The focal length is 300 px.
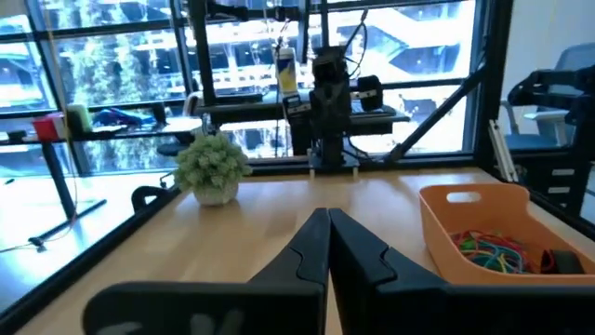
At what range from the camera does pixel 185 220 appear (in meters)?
0.56

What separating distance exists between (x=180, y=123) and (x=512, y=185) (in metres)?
2.00

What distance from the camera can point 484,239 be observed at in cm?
38.6

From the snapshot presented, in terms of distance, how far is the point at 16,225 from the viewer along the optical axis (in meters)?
2.48

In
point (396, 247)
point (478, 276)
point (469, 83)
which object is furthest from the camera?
point (469, 83)

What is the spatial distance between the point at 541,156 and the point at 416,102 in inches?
79.14

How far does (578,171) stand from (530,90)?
0.783ft

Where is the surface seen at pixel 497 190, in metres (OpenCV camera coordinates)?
(0.289, 0.028, 0.436)

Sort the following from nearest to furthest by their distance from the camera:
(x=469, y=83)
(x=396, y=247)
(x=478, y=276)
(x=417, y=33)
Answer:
(x=478, y=276) < (x=396, y=247) < (x=469, y=83) < (x=417, y=33)

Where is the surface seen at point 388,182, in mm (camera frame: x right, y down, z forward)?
(197, 26, 675)

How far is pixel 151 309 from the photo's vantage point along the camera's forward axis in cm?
3.6

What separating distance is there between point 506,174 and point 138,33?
2870 mm

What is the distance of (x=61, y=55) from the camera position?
258.6 centimetres

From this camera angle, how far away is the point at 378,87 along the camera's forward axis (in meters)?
0.56

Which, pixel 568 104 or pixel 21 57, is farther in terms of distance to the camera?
pixel 21 57

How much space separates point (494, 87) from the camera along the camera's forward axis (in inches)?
26.47

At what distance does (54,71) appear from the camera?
102.21 inches

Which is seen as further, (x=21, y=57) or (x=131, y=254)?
(x=21, y=57)

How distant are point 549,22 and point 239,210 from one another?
201.0cm

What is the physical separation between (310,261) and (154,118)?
2.35 m

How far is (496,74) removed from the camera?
664 mm

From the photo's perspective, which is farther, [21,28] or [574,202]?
[21,28]

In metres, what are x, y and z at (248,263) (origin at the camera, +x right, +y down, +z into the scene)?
(-0.071, 0.128, 0.418)
